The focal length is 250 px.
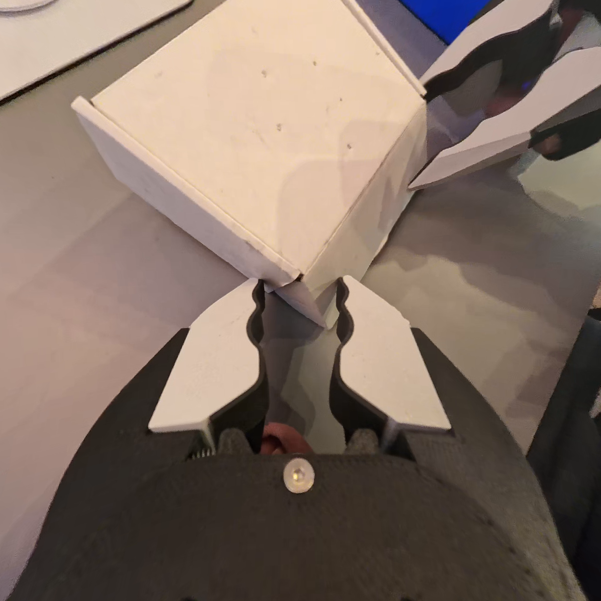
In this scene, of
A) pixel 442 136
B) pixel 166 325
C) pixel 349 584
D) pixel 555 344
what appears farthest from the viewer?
pixel 442 136

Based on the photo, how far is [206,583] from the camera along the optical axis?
1.47 inches

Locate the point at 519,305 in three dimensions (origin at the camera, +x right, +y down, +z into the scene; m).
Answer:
(0.174, 0.004, 0.200)

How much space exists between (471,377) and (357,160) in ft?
0.537

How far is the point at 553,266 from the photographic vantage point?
0.217 metres

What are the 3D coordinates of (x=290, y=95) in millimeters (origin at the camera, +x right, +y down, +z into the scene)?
(-5, -100, 123)

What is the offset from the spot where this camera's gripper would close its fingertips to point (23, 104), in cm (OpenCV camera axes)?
(-17.8, -11.5, 1.9)

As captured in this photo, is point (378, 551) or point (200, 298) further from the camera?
point (200, 298)

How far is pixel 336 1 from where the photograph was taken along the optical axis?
138mm

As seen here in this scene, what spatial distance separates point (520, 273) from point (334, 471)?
0.796ft

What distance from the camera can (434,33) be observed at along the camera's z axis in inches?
10.20

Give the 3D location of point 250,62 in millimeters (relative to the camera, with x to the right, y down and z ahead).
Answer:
(-23, -111, 117)

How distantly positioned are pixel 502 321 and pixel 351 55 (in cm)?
20.5

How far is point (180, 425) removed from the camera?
0.061m

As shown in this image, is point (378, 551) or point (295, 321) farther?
point (295, 321)

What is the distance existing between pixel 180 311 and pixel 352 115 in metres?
0.147

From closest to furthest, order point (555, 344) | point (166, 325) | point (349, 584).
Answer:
point (349, 584)
point (166, 325)
point (555, 344)

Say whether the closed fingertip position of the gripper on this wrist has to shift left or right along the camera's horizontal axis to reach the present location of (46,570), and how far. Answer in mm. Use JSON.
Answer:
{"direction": "left", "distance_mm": 42}

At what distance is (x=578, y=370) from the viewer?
195mm

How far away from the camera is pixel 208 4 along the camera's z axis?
0.210 metres

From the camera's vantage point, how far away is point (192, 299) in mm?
154

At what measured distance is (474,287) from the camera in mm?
196

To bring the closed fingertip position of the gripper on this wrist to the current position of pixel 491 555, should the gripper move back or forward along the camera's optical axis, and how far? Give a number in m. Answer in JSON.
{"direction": "back", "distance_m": 0.103}

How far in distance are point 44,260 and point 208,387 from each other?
14.8cm

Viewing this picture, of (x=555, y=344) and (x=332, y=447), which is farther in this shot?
(x=555, y=344)

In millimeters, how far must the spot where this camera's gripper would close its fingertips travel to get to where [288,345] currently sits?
43

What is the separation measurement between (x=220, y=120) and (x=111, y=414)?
0.384 ft
